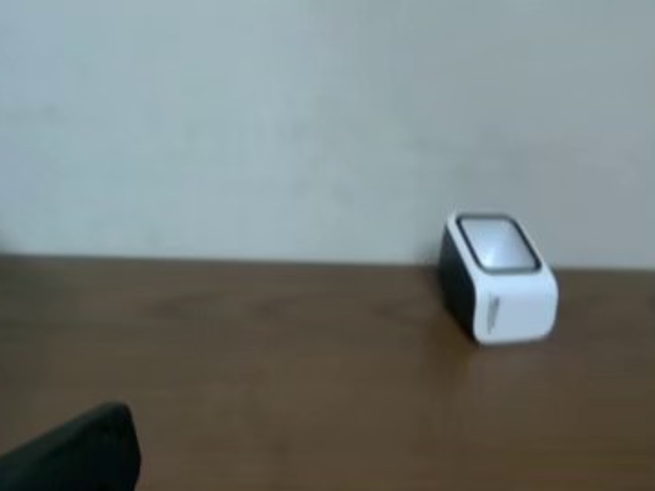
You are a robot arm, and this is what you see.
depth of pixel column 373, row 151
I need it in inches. about 23.5 inches
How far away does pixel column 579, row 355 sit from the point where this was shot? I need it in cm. about 52.4 centimetres
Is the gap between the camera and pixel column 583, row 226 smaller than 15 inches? nope
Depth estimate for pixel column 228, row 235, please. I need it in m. about 0.615 metres
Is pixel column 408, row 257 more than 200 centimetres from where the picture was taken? nope
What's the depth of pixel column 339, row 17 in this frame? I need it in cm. about 54.1 centimetres
